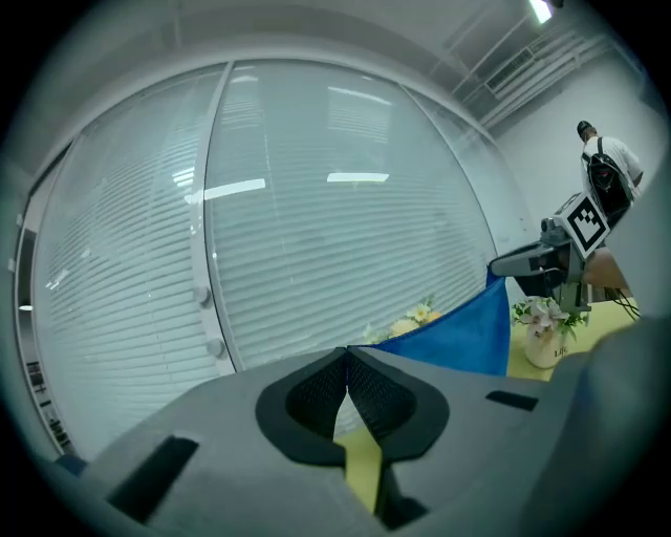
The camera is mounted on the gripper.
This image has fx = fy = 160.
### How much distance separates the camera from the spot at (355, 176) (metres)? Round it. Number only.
0.39

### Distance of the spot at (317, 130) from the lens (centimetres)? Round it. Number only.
39

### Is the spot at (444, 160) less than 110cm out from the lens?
yes

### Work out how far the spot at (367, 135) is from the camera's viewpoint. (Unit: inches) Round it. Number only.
18

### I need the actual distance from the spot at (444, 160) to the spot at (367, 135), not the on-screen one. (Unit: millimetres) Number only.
430

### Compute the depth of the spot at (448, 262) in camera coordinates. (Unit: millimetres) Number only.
459

